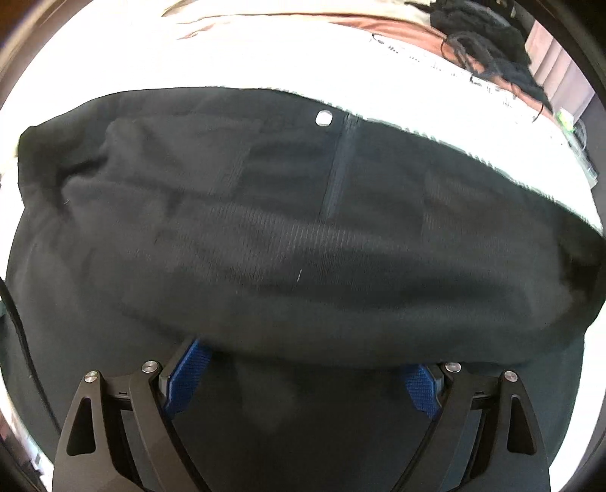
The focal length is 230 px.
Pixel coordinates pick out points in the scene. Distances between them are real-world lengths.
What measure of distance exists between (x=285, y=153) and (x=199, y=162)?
67 millimetres

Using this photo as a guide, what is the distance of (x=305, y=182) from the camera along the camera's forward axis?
15.2 cm

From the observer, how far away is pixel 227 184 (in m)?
0.154

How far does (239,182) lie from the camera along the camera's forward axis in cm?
15.3

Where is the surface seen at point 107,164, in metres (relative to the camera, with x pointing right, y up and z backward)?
(-0.194, 0.092, -0.165)

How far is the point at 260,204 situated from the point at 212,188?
0.128 feet

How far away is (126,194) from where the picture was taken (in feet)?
0.513

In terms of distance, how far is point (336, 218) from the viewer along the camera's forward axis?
0.143 m

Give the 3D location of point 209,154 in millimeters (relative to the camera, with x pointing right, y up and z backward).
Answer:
(-72, 79, -163)

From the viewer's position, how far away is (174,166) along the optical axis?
0.161m

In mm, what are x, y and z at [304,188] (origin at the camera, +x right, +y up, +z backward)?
(1, 44, -151)

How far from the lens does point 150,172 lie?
16.1cm

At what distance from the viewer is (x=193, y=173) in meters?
0.158

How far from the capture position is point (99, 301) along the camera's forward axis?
0.134 meters
